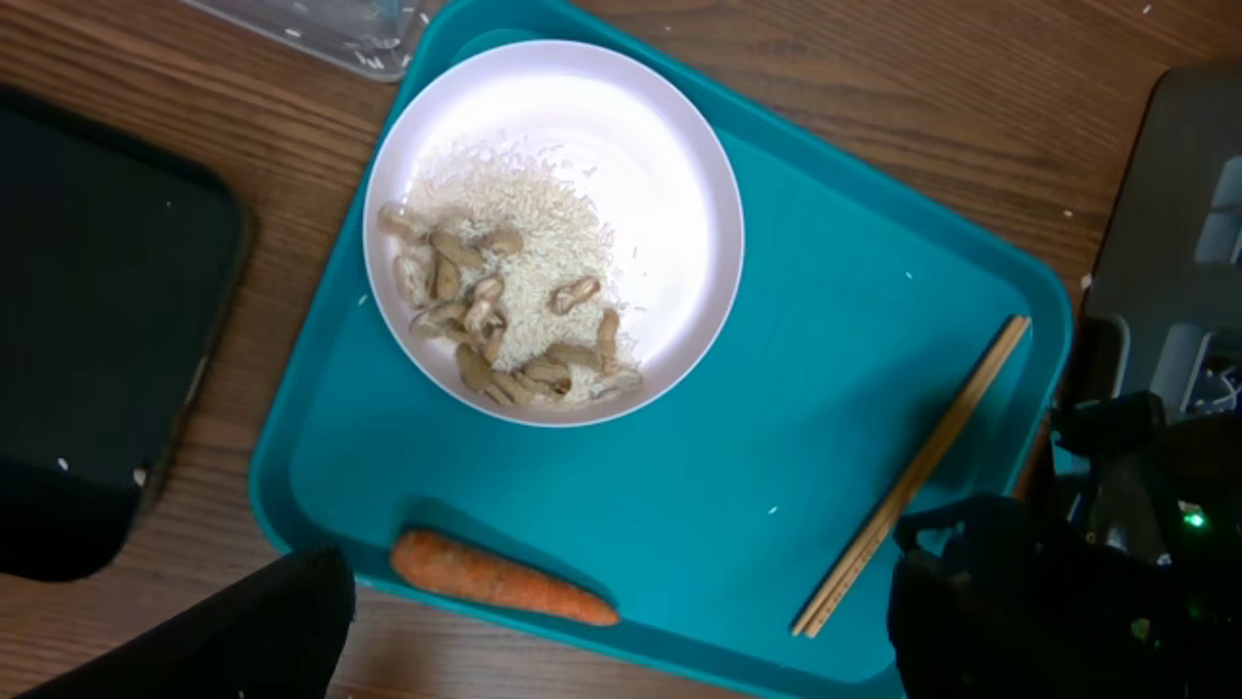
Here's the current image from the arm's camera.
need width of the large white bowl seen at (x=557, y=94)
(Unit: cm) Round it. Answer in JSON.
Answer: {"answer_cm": 19}
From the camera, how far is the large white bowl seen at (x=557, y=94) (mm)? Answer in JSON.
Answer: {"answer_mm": 310}
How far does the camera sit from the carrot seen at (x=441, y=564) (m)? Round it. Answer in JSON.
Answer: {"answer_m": 0.31}
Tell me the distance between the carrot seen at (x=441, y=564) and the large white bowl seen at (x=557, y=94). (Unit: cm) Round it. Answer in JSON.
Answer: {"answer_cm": 24}
